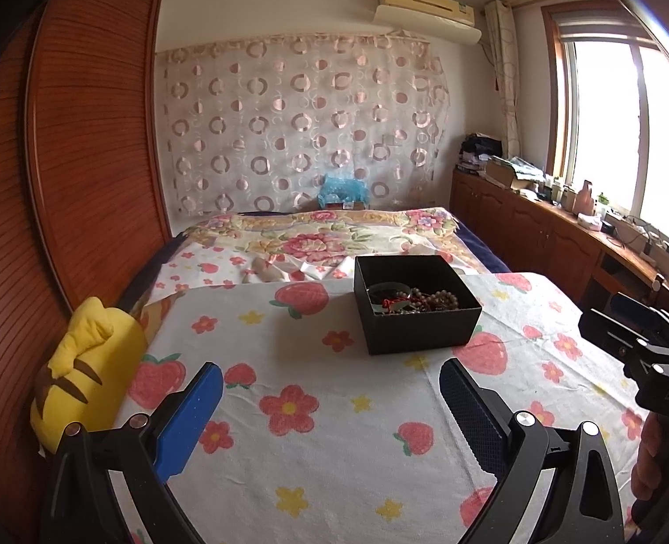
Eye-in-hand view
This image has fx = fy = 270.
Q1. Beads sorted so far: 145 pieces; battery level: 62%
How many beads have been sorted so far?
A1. 145 pieces

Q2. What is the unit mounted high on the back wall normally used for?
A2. Cooling or heating the room

Q3. The strawberry-print cloth at 332,428 and pixel 311,238: which is further from the camera?
A3. Pixel 311,238, it's more distant.

Q4. Distance from camera to the black box at 416,305: does it exceed 50 centimeters? Yes or no?
A4. No.

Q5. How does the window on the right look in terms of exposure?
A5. Very bright and overexposed

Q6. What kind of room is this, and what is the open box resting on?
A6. It is a bedroom, and the box rests on a white cloth printed with fruit and flowers.

